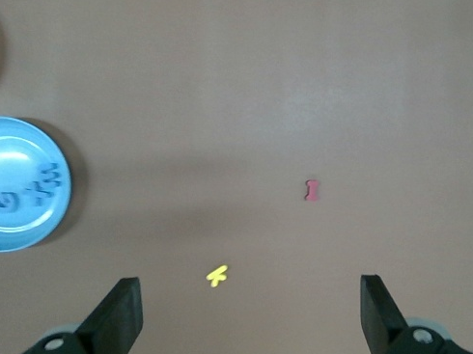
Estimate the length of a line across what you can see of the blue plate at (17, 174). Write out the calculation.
True size ≈ 19.1 cm
Edge pixels: (18, 120), (18, 249)
Size in pixels = 249 − 120 = 129 px
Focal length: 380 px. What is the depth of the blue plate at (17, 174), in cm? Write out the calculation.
Depth = focal length × true size / size in pixels = 380 × 19.1 / 129 = 56.3 cm
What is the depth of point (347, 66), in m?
0.59
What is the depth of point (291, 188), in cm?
59.3
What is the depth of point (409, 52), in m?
0.60
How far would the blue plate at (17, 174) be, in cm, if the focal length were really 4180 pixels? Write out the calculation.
Depth = focal length × true size / size in pixels = 4180 × 19.1 / 129 = 618.9 cm
